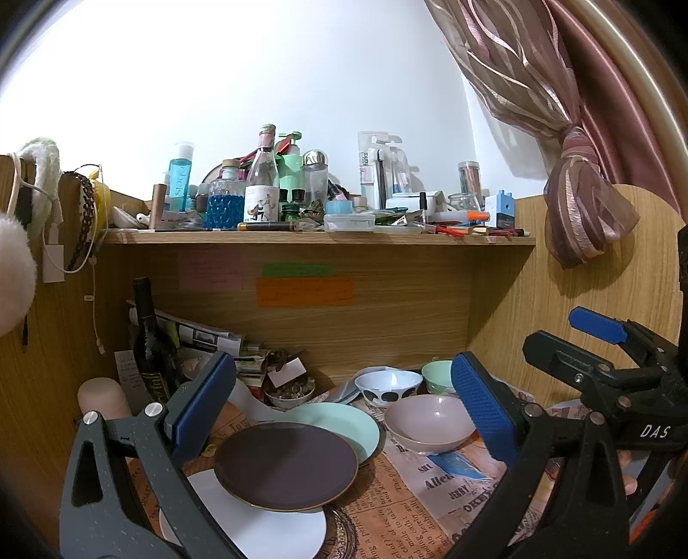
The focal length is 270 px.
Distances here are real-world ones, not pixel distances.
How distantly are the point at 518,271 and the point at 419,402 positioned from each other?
33.2 cm

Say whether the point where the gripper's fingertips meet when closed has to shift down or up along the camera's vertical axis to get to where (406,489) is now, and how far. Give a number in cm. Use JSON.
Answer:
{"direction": "down", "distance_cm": 25.3}

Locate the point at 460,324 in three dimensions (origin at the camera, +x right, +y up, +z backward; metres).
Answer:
(0.306, -0.123, -0.639)

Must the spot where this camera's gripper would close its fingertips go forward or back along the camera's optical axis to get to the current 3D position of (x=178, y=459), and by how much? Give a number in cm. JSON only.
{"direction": "back", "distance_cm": 7.7}

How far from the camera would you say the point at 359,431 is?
1.336 feet

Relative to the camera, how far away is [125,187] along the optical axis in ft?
1.45

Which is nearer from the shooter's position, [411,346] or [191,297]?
[191,297]

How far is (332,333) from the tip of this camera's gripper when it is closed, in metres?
0.46

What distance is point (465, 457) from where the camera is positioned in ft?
1.01

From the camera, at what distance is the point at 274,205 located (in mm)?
353

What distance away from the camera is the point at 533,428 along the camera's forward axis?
0.05 meters

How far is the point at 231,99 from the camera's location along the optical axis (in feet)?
1.57

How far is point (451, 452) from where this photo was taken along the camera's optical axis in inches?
13.03

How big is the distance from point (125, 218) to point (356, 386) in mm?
546

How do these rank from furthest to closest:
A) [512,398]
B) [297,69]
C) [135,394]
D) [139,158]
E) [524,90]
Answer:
1. [297,69]
2. [139,158]
3. [135,394]
4. [524,90]
5. [512,398]

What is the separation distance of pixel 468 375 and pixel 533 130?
0.50 metres

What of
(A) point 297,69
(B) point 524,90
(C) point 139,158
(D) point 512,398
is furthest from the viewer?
(A) point 297,69

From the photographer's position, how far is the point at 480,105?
0.56 meters

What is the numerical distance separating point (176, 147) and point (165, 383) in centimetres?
39.3

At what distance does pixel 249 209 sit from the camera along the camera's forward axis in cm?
34.1

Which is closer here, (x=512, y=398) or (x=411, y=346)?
(x=512, y=398)

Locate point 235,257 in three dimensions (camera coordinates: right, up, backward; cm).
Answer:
(-22.5, 4.2, -51.7)

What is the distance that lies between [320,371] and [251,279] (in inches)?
10.19

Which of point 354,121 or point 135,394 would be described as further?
point 354,121

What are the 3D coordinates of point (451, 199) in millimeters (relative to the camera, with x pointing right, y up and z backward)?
(225, 162, -500)

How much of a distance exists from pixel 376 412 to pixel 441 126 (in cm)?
71.4

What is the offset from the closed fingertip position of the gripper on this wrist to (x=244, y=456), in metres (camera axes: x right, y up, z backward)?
(-0.143, -0.224, -0.168)
